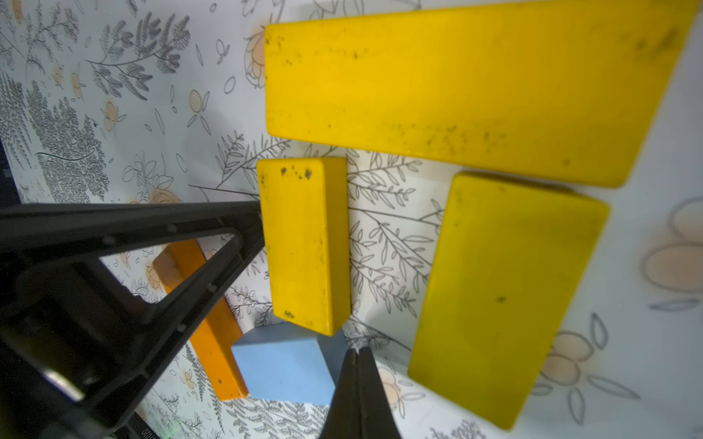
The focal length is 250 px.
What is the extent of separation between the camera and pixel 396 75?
6.1cm

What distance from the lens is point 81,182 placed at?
0.211 meters

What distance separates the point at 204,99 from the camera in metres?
0.117

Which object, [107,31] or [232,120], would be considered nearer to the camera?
[232,120]

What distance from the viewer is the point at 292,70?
74mm

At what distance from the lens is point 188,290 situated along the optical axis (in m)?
0.090

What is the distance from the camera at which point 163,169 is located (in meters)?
0.146

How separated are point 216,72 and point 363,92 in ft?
0.273

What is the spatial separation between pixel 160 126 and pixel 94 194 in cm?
12.8

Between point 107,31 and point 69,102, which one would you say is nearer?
point 107,31

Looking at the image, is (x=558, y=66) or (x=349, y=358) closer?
(x=558, y=66)

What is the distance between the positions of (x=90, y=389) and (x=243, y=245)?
2.19 inches

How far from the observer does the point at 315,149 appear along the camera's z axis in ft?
0.309

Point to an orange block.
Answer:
(205, 323)

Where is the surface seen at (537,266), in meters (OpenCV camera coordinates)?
(0.041, 0.009, 0.056)

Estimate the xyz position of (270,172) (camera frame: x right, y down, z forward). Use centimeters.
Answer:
(-3.0, -1.6, 8.7)

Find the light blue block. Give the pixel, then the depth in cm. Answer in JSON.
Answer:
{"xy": [281, 365], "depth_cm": 10.5}

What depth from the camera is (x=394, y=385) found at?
0.100 meters

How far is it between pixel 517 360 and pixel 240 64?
5.32 inches
